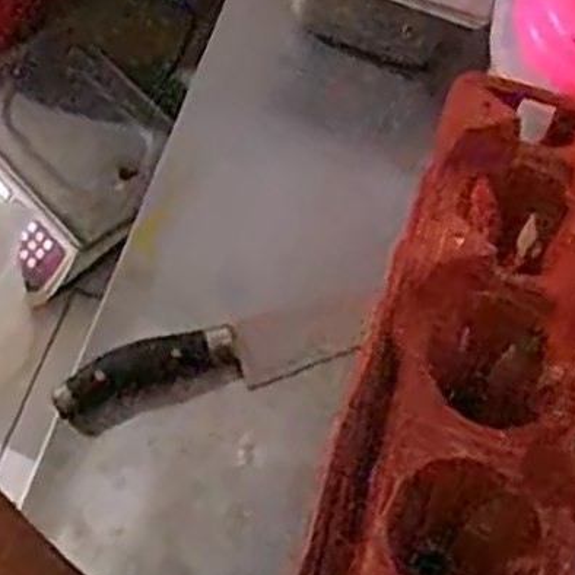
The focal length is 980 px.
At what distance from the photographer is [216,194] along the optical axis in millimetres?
1012

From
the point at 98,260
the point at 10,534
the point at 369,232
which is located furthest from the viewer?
the point at 98,260

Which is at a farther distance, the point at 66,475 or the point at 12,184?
the point at 12,184

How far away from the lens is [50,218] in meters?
1.288

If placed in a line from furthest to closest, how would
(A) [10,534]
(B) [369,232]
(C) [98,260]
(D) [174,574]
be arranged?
(C) [98,260] → (B) [369,232] → (D) [174,574] → (A) [10,534]

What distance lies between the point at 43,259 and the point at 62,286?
0.048m

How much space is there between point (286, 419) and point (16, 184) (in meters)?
0.771

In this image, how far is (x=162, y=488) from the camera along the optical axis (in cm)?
64.4

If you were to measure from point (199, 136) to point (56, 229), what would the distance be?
36.8 cm

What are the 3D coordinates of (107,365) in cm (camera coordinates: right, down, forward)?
(-11.6, 5.0, 63.8)

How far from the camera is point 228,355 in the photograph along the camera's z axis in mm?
664

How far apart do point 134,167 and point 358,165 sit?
458 millimetres

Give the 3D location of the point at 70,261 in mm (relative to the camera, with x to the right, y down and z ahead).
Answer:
(-281, -34, 1274)

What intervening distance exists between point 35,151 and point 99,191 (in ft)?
0.393

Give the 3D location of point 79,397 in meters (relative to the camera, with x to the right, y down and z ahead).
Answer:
(-0.133, 0.069, 0.634)

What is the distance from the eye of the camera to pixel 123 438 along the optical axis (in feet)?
2.163

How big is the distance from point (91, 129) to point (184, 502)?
794 mm

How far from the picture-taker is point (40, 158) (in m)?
1.316

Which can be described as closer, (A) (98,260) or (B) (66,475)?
(B) (66,475)

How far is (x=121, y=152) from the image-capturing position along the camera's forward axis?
129.0cm

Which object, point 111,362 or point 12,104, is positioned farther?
point 12,104

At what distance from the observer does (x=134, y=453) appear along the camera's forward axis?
65.5cm

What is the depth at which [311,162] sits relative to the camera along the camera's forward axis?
0.939 meters
